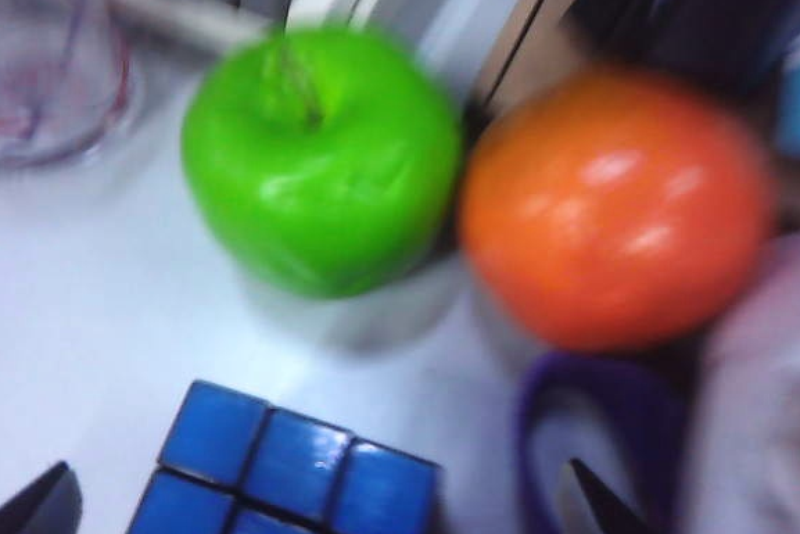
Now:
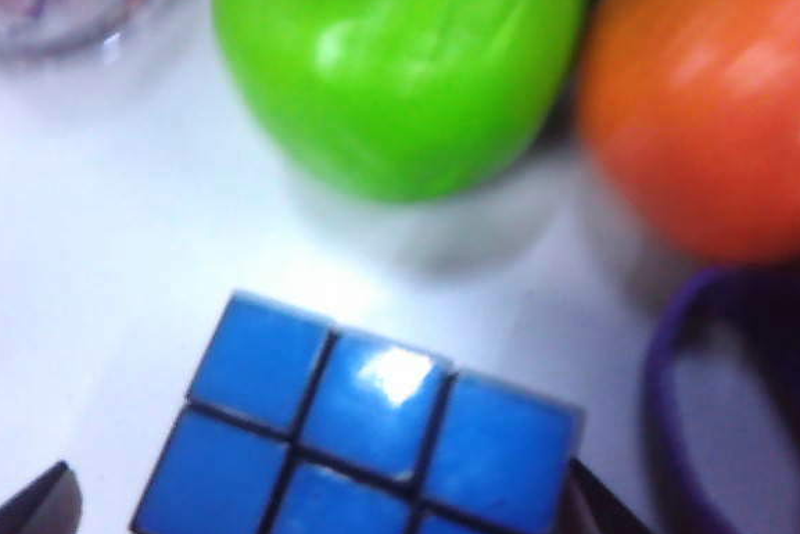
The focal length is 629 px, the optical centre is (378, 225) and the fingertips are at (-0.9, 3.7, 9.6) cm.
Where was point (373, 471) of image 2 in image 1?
[294, 514]
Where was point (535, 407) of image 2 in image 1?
[409, 465]
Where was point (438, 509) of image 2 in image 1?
out of view
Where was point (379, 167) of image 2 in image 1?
[307, 275]
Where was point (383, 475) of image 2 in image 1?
[300, 516]
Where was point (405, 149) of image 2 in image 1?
[326, 264]
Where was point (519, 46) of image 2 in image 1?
[408, 191]
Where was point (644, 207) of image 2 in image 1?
[509, 303]
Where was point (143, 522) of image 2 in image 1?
out of view
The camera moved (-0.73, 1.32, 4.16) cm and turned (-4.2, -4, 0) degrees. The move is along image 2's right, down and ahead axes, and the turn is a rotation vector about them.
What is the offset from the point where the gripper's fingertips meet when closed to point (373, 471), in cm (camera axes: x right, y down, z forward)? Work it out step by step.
In image 1: (294, 514)
Lens distortion: small
Without the rotation = (294, 514) rotated by (4.2, 4, 0) degrees = (340, 458)
Parallax in x = 340 - 373 = -33 px
Pixels from centre = 340 - 378 = -38 px
Depth = (focal length · move right - pixels from centre · move ahead) / parallax = (629 · (-0.73) - (-38) · 4.16) / (-33) = (-459.17 - (-158.08)) / (-33) = -301.09 / (-33) = 9.1 cm
Right of the camera = (x - centre x) · depth / focal length = (373 - 378) · 9.1 / 629 = -0.1 cm
Down from the camera = (y - centre y) · depth / focal length = (471 - 225) · 9.1 / 629 = 3.6 cm
Offset = (right, down, depth) - fingertips = (-0.1, 3.6, 9.1) - (-0.9, 3.7, 9.6) = (0.8, -0.1, -0.5) cm
Is that point where the fingertips would close? yes
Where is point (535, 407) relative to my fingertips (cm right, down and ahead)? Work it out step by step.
In image 1: (409, 465)
Lens distortion: small
Without the rotation = (409, 465) rotated by (4.2, 4, 0) degrees = (452, 415)
Parallax in x = 452 - 535 = -83 px
Pixels from centre = 452 - 378 = 74 px
Depth = (focal length · move right - pixels from centre · move ahead) / parallax = (629 · (-0.73) - 74 · 4.16) / (-83) = (-459.17 - 307.84) / (-83) = -767.01 / (-83) = 9.2 cm
Right of the camera = (x - centre x) · depth / focal length = (535 - 378) · 9.2 / 629 = 2.3 cm
Down from the camera = (y - centre y) · depth / focal length = (407 - 225) · 9.2 / 629 = 2.7 cm
Offset = (right, down, depth) - fingertips = (2.3, 2.7, 9.2) - (-0.9, 3.7, 9.6) = (3.2, -1.0, -0.4) cm
Is that point where the fingertips would close? maybe
